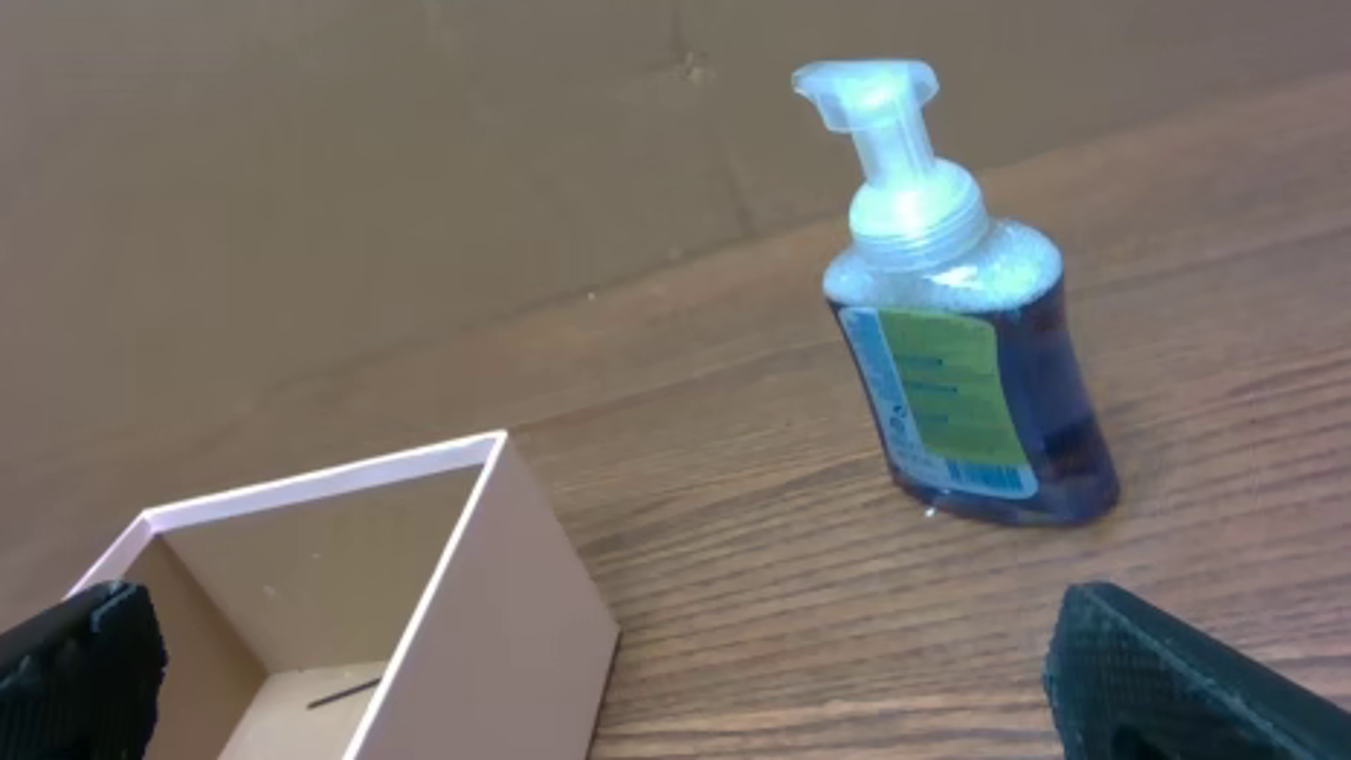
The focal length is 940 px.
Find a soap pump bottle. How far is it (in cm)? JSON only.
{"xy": [943, 282], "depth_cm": 29.8}
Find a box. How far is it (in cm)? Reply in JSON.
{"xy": [372, 570], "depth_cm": 38.1}
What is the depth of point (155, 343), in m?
0.80
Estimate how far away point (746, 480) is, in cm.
41.9
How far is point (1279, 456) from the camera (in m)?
0.31
